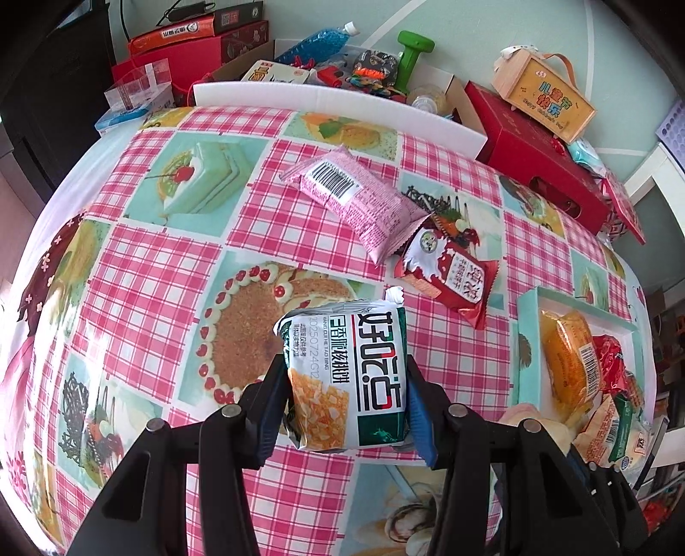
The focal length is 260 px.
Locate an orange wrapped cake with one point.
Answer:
[564, 355]

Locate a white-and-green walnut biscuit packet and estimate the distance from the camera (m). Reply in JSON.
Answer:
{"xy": [346, 377], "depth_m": 0.094}

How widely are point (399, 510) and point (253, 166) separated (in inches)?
11.84

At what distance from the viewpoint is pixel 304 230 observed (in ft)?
0.659

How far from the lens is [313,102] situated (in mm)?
258

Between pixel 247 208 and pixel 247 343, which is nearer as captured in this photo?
pixel 247 343

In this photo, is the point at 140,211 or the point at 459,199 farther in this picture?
the point at 459,199

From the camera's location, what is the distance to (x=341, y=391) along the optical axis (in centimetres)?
9.2

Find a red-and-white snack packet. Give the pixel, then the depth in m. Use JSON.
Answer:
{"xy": [450, 269], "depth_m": 0.181}

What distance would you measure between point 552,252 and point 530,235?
42mm

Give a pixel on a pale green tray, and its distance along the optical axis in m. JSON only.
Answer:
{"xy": [528, 342], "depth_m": 0.178}

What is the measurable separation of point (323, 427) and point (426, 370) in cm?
10.8

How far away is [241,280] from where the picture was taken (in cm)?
17.7

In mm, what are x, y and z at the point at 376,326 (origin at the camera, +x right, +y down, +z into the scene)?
(14, 13, 103)

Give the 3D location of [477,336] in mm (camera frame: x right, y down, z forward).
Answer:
(110, 34, 191)

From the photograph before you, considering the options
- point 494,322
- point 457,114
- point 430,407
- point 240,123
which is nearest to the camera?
point 430,407

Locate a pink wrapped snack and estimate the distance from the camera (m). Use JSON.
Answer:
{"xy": [355, 197], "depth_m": 0.177}

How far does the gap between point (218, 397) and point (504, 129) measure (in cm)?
47.1

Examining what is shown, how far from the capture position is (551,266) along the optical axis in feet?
0.765

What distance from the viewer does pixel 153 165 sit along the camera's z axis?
0.194 meters

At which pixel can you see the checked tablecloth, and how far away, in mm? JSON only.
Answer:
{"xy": [171, 265], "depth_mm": 172}

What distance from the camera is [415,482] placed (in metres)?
0.141

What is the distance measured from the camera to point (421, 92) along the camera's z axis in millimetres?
316
